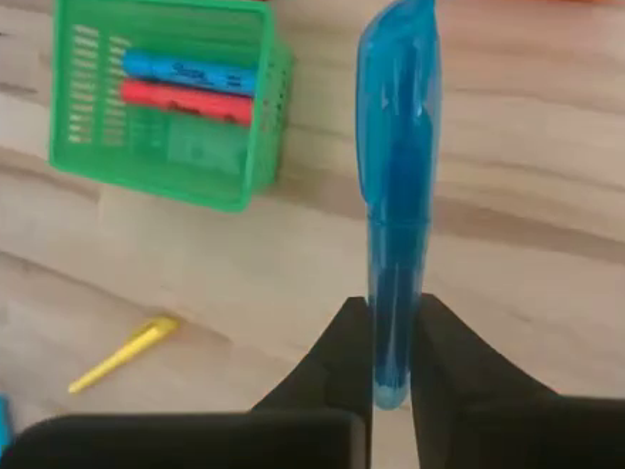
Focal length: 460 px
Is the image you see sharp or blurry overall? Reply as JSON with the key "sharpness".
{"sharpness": "blurry"}

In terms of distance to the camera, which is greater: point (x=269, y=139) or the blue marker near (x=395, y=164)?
point (x=269, y=139)

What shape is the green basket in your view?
Roughly rectangular

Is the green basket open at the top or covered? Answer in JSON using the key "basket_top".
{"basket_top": "open"}

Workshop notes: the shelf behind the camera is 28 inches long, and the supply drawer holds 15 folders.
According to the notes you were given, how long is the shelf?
28 inches

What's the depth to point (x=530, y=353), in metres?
0.265

